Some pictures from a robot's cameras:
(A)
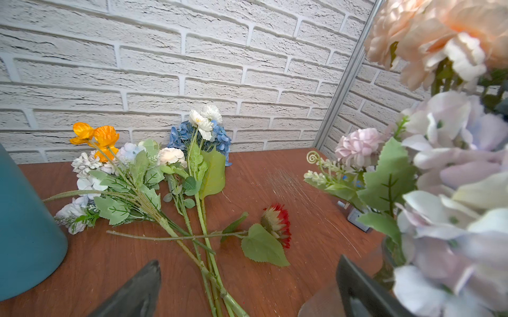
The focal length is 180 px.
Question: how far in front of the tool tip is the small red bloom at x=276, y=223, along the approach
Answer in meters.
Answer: 0.20

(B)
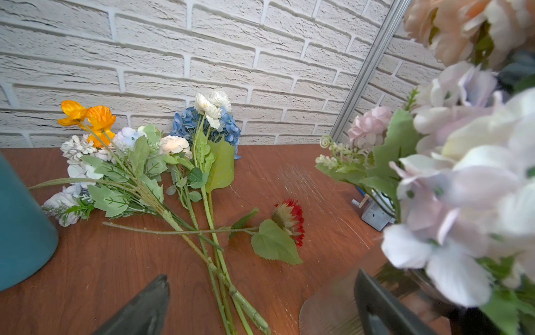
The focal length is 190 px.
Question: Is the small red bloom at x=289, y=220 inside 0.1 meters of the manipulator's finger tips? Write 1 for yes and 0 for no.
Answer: 0

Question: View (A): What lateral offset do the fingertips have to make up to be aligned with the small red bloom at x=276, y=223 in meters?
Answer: right by 0.05

